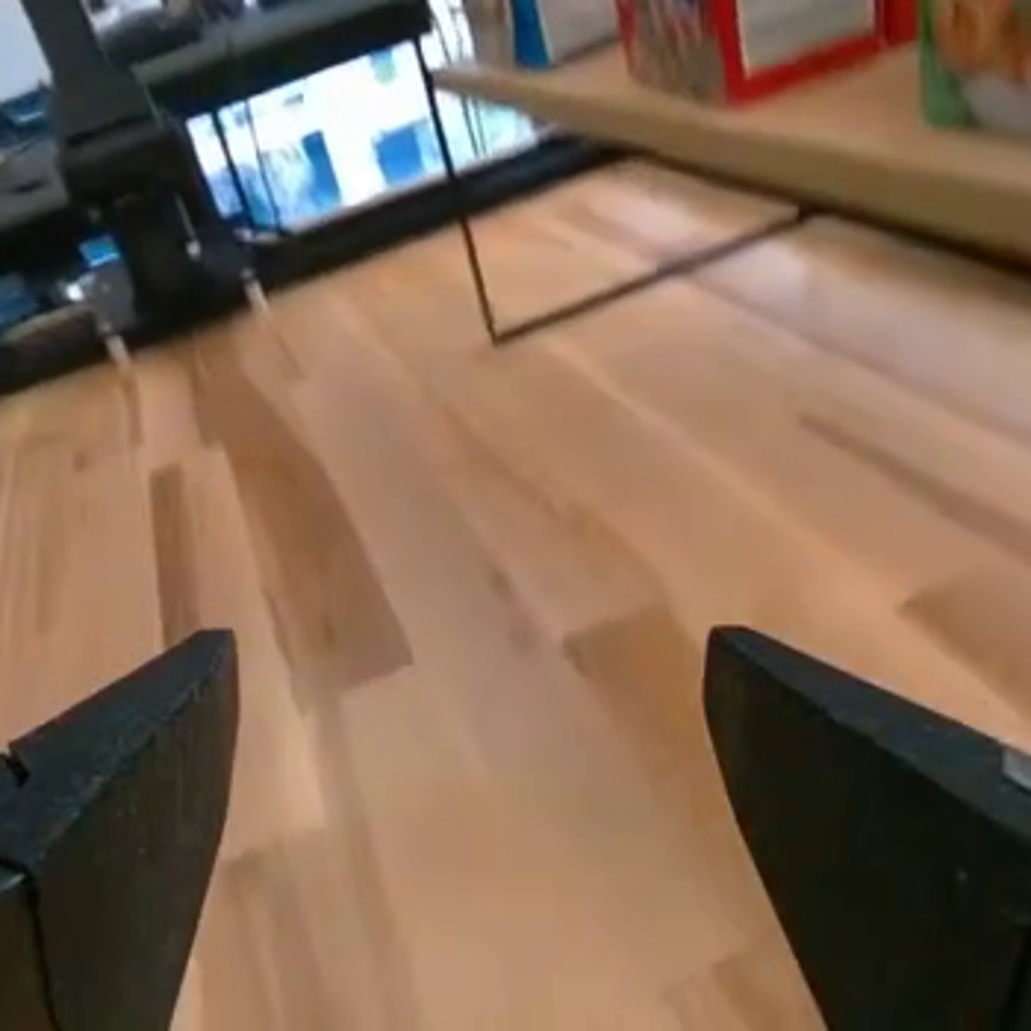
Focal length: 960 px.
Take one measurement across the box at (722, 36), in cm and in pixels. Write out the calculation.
True span ≈ 7.6 cm
Opposite edges: (623, 36), (882, 36)
Apparent span = 882 − 623 = 259 px
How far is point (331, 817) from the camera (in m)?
0.28
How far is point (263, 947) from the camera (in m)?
0.25
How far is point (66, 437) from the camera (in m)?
0.60
